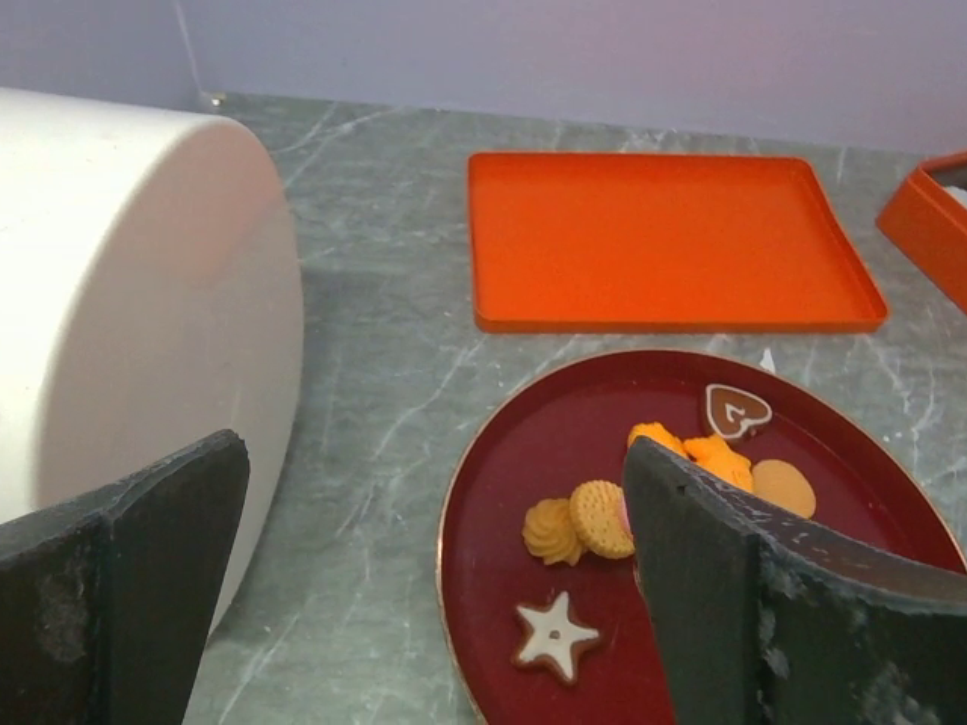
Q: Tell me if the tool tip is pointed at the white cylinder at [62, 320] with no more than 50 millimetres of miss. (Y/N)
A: N.
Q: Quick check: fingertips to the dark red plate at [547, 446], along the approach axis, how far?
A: 150 millimetres.
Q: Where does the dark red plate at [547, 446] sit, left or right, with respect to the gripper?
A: Right.
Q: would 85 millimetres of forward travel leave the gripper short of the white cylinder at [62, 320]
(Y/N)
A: N.
